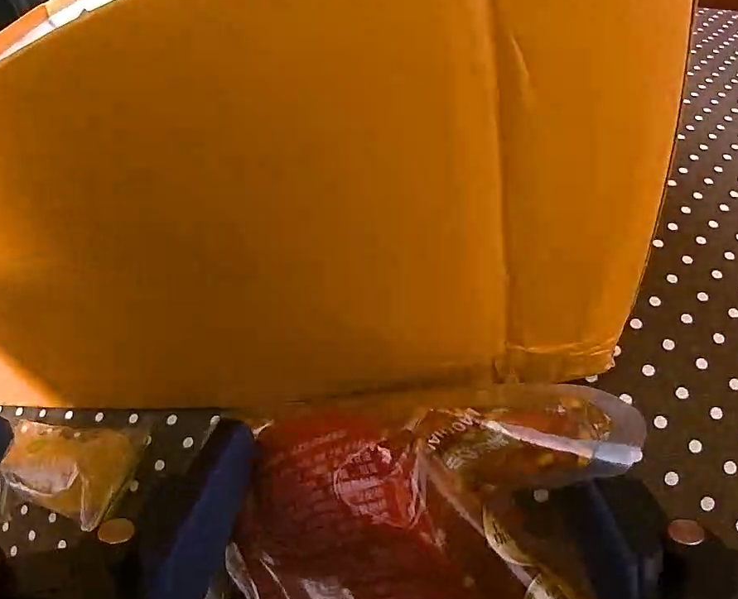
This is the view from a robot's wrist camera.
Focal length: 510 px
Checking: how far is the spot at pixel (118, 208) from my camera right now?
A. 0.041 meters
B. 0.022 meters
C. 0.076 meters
C
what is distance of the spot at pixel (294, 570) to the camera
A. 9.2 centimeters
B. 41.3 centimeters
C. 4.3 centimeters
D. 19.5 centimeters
A
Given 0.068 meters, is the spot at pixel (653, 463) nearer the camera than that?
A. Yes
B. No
B
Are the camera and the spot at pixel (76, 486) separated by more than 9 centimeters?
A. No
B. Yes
B
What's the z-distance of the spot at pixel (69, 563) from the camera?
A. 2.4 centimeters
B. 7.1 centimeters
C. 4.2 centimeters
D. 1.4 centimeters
B
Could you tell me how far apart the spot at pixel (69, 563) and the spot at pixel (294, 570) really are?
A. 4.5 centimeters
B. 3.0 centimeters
A
